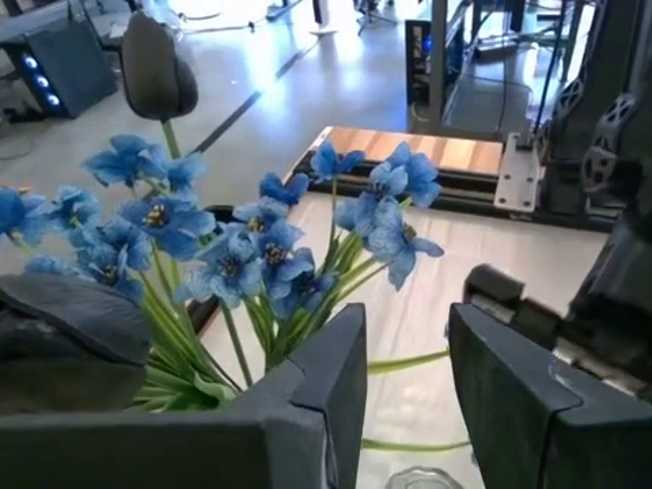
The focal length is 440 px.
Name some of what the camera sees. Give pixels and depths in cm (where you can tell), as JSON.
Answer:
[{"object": "pale green stem", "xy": [404, 361]}, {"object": "dark bloom", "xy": [156, 61], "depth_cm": 20.9}]

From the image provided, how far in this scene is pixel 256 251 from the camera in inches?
7.27

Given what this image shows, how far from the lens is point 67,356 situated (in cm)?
9.1

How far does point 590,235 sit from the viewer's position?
50.6cm

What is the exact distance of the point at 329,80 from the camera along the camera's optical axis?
9.555 feet

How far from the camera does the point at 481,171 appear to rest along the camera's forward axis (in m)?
0.61

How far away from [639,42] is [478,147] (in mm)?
343

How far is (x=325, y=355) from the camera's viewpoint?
0.08 metres

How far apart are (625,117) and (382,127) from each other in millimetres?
2184

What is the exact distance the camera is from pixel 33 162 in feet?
8.68

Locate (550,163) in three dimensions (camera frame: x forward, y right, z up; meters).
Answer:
(0.485, 0.259, 0.093)

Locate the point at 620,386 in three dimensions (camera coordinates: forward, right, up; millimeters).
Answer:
(245, 176, -85)

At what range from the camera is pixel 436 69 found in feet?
6.00

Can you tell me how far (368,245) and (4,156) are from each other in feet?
10.52

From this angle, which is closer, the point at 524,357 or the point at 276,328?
the point at 524,357

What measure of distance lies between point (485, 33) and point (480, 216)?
2.57 metres

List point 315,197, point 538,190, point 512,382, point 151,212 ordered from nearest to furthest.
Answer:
point 512,382, point 151,212, point 538,190, point 315,197

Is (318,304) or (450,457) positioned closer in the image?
(318,304)
